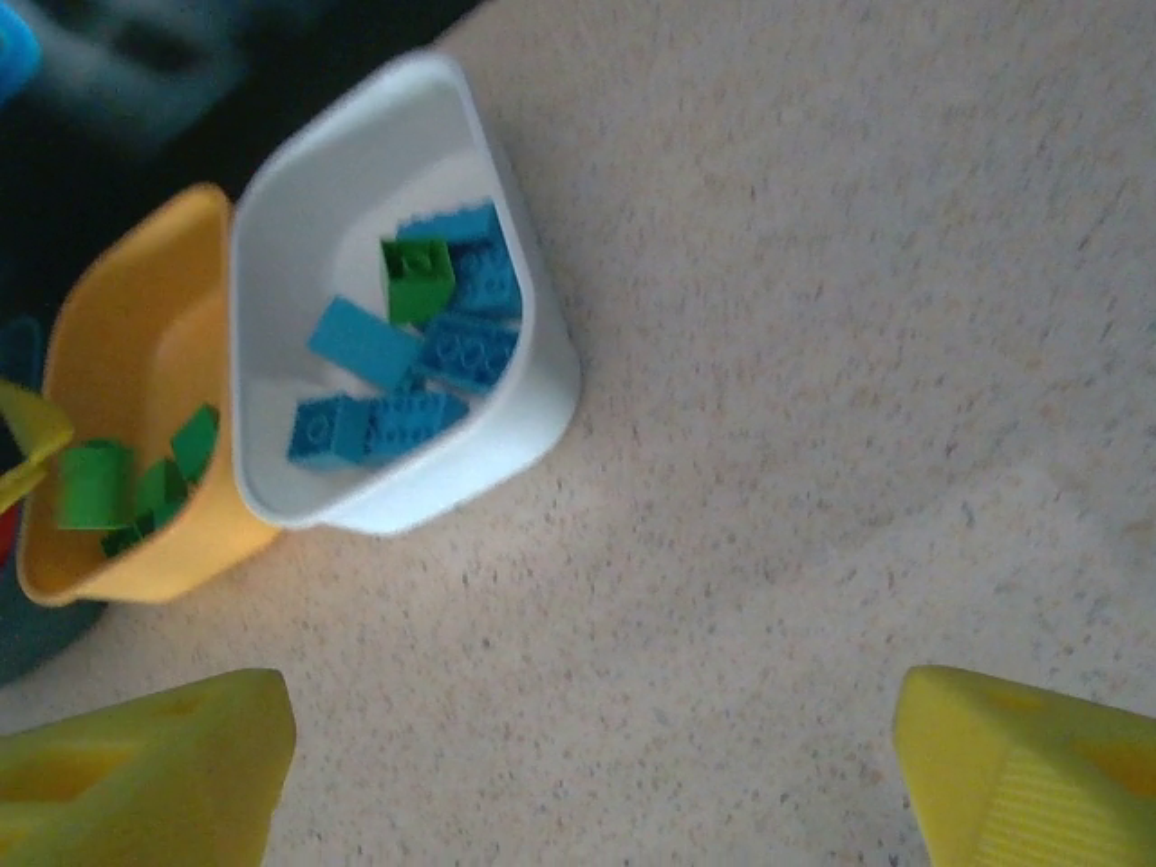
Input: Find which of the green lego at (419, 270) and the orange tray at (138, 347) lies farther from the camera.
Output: the orange tray
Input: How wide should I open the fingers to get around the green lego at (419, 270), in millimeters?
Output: 33 millimeters
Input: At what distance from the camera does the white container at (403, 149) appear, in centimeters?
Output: 40.9 centimeters
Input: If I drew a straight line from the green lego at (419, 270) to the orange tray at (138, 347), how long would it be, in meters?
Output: 0.263 meters
